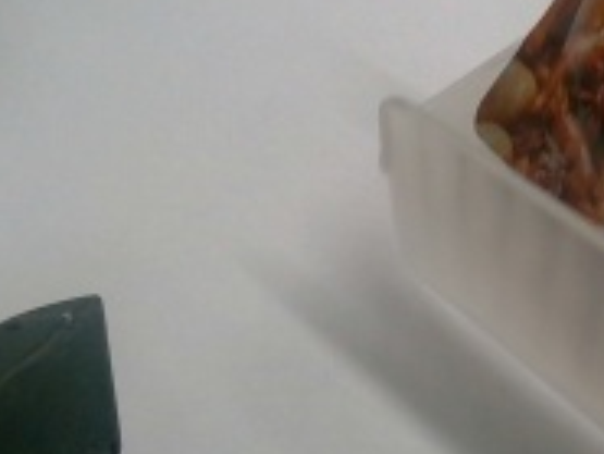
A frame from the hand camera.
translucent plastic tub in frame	Y.
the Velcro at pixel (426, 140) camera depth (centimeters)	Velcro not visible.
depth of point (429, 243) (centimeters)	23
